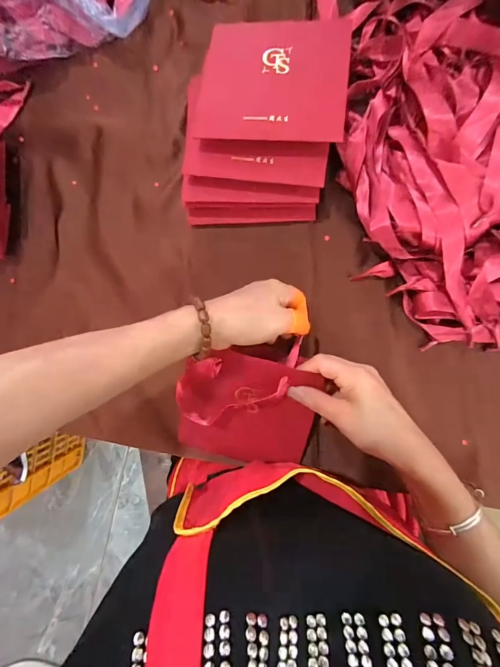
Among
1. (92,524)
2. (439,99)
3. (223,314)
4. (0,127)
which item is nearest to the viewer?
(223,314)

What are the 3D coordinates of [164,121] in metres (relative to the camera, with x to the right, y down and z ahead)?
(-0.098, -0.243, 0.374)

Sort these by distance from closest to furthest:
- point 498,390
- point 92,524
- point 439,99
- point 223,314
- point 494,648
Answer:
point 494,648
point 223,314
point 439,99
point 498,390
point 92,524

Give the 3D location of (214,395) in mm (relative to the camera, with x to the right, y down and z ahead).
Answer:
(-36, 63, 333)

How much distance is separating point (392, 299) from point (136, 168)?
12.80 inches

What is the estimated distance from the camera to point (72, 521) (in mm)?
1025

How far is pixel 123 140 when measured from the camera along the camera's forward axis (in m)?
0.380

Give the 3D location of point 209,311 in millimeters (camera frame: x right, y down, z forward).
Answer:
(-30, -16, 242)

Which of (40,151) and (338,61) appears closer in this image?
(338,61)

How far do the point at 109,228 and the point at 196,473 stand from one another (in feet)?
1.047

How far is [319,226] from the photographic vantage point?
1.173 feet

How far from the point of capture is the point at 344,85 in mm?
303

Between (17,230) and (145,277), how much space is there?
176 millimetres

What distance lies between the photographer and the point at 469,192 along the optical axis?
28.2 cm

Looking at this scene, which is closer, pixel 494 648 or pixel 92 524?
pixel 494 648

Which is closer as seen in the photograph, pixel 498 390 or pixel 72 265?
pixel 498 390

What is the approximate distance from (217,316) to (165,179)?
0.223 metres

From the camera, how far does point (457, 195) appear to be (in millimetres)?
284

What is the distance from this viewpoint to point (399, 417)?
0.270 metres

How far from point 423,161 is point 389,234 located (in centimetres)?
6.8

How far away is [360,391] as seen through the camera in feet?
0.895

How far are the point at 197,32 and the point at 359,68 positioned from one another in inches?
7.38

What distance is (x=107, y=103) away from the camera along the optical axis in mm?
384
